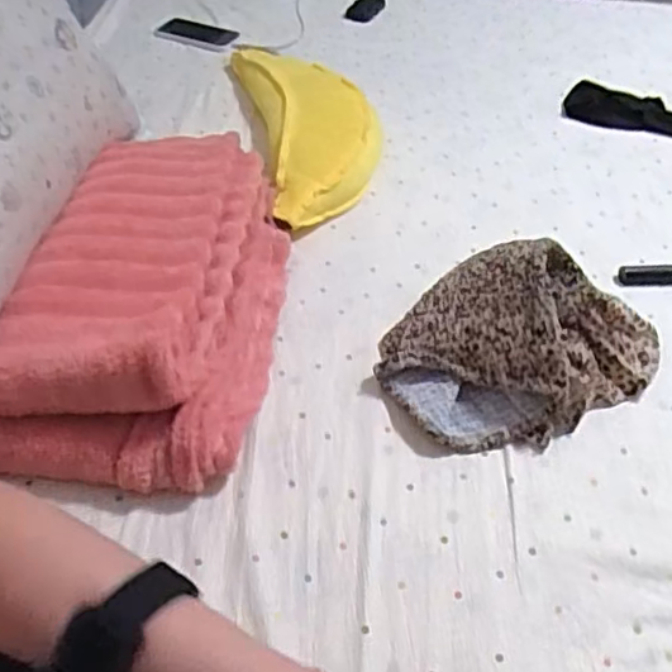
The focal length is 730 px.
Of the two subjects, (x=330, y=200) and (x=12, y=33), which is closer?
(x=12, y=33)

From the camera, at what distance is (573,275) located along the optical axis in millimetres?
785

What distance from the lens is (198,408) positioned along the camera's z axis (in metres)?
0.646

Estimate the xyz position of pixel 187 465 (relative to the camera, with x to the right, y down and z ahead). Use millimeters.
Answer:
(-125, 108, 639)

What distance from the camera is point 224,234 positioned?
781mm

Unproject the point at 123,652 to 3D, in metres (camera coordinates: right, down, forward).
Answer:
(-0.098, 0.146, 0.359)

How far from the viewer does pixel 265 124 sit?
41.65 inches

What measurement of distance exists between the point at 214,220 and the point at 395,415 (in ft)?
0.926

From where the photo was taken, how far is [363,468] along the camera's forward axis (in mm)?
690

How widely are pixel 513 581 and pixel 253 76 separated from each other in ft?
2.665

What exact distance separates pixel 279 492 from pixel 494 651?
0.719 feet

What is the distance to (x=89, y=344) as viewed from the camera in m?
0.624

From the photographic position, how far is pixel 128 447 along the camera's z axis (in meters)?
0.637

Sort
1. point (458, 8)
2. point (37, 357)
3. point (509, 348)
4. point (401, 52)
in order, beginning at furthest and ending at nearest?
1. point (458, 8)
2. point (401, 52)
3. point (509, 348)
4. point (37, 357)

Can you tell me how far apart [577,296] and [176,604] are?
567 millimetres

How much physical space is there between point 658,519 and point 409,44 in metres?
1.005

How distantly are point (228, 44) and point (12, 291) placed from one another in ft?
2.630

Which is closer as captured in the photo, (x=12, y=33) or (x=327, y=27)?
(x=12, y=33)

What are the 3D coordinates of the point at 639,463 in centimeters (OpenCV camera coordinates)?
(29.1, 12.1, 70.6)

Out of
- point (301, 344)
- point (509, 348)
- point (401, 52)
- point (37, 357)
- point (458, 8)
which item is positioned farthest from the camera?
point (458, 8)

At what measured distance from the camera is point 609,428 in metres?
0.733

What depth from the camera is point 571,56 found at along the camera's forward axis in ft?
4.442

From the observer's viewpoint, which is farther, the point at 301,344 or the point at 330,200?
the point at 330,200
